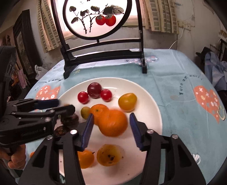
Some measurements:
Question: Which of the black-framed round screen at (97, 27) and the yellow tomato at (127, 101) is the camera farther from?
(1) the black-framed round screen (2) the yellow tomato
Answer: (1) the black-framed round screen

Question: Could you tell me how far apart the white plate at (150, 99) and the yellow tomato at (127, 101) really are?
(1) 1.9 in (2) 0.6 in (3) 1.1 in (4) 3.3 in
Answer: (1) 1.9 in

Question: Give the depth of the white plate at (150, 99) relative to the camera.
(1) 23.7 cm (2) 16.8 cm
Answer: (2) 16.8 cm

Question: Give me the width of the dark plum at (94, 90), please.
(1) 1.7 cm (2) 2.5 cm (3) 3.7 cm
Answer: (3) 3.7 cm

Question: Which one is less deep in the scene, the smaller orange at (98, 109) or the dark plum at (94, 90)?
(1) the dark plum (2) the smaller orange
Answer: (2) the smaller orange

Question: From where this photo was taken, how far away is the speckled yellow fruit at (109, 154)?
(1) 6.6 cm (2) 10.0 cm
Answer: (2) 10.0 cm

